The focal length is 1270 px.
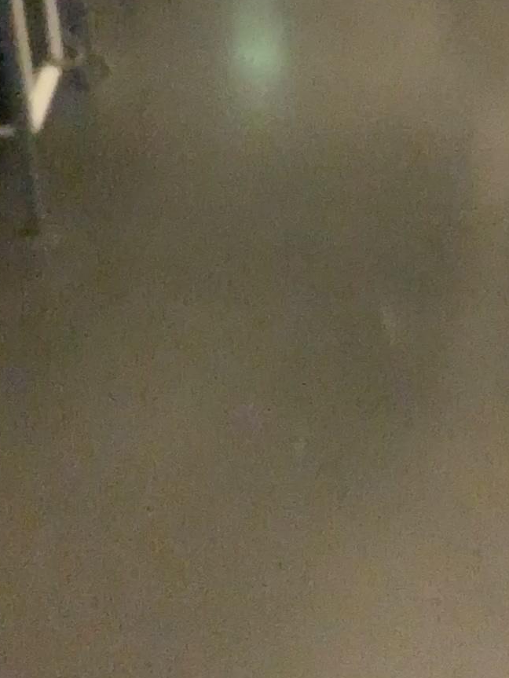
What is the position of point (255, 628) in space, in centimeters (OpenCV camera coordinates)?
(0, 39, 179)

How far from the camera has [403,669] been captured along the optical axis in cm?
173

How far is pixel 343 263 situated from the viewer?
8.41ft

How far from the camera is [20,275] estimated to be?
2570 millimetres

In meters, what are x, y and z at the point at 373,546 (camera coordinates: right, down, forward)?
(0.18, 0.30, 1.91)

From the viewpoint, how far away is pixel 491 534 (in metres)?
1.93

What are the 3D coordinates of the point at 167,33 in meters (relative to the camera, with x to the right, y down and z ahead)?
(-0.25, -0.87, 3.58)

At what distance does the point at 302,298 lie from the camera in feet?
8.09

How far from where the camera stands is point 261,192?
9.22 ft

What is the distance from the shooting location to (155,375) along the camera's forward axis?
7.48 ft

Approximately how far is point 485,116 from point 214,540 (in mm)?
1544

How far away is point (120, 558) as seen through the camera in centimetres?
191

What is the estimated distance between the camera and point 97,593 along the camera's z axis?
6.09 feet
